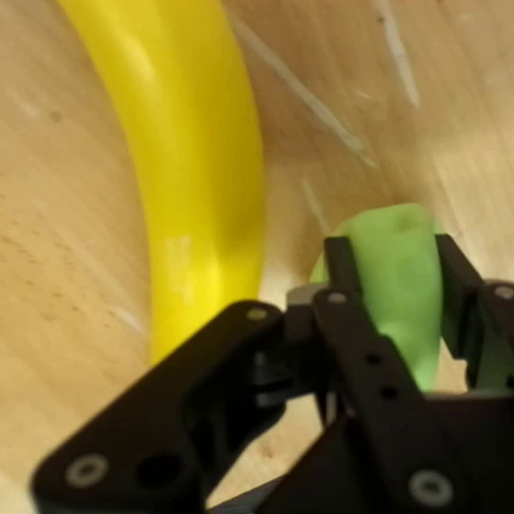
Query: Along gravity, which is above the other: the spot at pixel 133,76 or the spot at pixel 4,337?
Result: the spot at pixel 133,76
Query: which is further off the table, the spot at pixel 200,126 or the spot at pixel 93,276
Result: the spot at pixel 200,126
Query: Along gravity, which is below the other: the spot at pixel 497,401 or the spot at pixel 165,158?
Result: the spot at pixel 165,158
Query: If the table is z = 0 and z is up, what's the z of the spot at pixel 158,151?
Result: 3.6 cm
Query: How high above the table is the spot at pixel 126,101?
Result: 3.2 cm
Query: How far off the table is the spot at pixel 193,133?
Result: 3.8 cm
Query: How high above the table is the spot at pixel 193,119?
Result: 3.8 cm
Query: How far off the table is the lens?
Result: 17.5 cm
